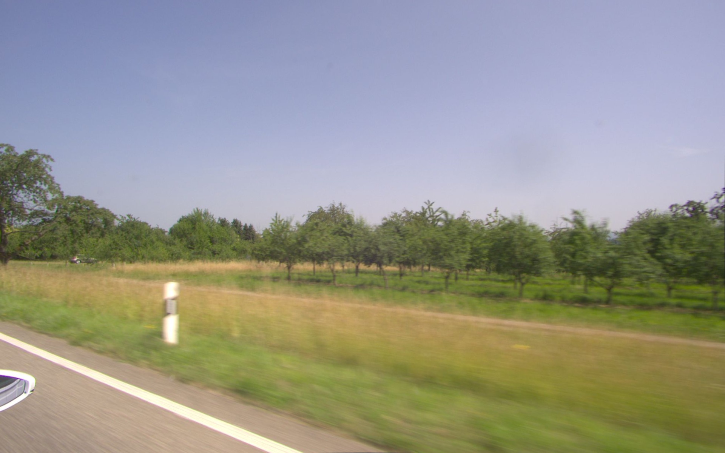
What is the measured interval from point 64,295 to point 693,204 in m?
48.7

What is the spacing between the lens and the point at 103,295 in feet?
32.2

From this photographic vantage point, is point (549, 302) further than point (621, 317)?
Yes

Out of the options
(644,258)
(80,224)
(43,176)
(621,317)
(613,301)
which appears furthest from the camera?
(80,224)

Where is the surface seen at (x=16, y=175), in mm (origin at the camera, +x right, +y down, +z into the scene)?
(-19258, -3081, 20609)

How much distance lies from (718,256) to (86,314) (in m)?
23.6

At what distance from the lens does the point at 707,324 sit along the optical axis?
14.8 m

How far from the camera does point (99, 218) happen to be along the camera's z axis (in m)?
25.5

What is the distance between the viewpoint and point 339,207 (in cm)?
6237

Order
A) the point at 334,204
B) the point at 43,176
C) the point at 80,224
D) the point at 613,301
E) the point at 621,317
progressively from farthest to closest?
1. the point at 334,204
2. the point at 80,224
3. the point at 43,176
4. the point at 613,301
5. the point at 621,317

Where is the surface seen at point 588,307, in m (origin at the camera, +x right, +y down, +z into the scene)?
(11.21, 3.54, 18.38)

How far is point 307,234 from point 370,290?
699 centimetres

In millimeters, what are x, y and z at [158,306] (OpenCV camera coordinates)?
(-4892, 1672, 8851)

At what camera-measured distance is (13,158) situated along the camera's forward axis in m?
19.8

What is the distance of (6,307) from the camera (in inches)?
302

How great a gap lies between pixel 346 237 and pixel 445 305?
1299 cm

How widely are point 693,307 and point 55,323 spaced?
2483 centimetres

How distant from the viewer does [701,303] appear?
722 inches

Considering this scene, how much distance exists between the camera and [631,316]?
16.1 metres

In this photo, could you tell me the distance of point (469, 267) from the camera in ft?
88.1

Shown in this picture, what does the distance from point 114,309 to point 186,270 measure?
2480cm

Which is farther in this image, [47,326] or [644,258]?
[644,258]
